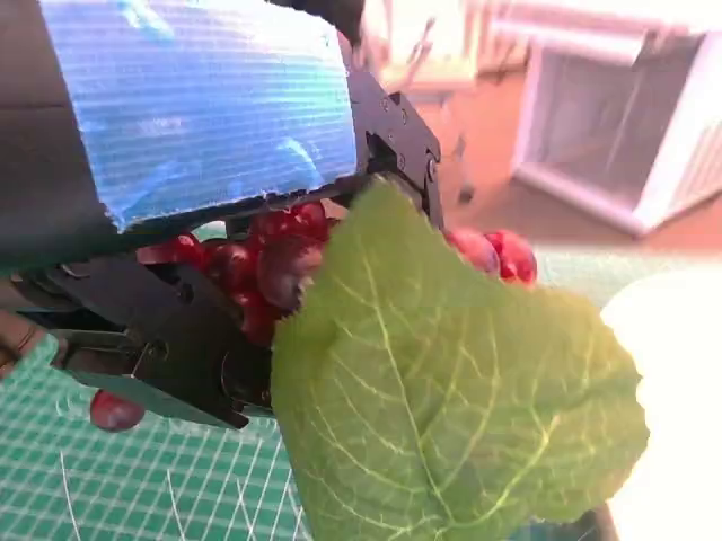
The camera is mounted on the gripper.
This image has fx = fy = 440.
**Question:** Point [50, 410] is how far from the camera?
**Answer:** ~245 mm

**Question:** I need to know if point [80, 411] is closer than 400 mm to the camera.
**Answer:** yes

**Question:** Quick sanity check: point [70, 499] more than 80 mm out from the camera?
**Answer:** yes

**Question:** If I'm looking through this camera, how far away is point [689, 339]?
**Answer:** ~253 mm

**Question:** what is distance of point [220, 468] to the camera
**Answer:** ~216 mm

